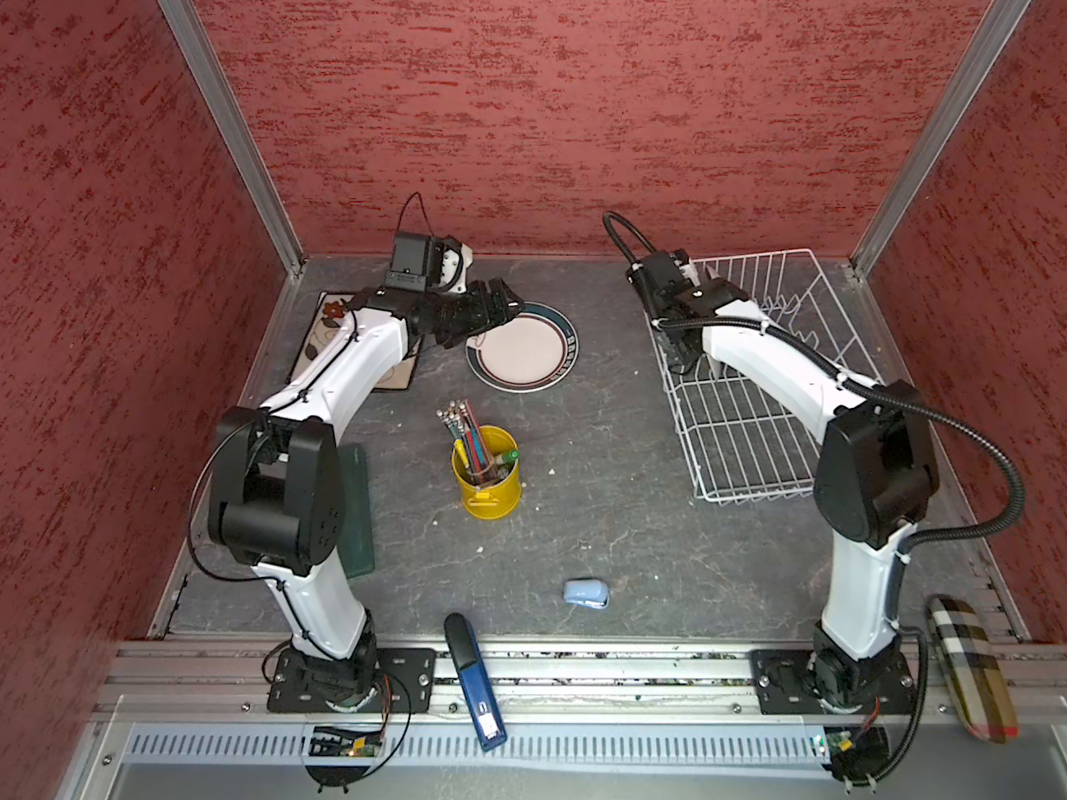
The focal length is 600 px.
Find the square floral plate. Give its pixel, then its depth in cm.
(401, 375), 102.5 cm
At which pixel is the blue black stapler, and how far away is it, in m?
(457, 626), 0.746 m
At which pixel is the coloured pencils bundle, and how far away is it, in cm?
(464, 426), 80.4 cm
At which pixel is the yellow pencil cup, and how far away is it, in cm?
(489, 487), 80.3 cm
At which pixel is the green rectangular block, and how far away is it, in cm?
(355, 557), 83.9 cm
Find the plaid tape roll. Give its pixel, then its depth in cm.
(976, 676), 73.1 cm
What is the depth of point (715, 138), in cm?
105.5
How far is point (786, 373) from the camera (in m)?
0.58
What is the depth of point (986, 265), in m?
0.94
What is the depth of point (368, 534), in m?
0.87
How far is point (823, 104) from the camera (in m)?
1.01
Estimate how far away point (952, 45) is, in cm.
94.4
